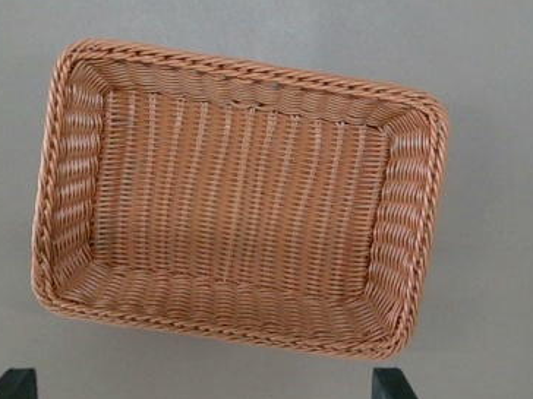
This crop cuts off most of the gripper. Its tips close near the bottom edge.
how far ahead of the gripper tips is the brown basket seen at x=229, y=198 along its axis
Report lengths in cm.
39.9
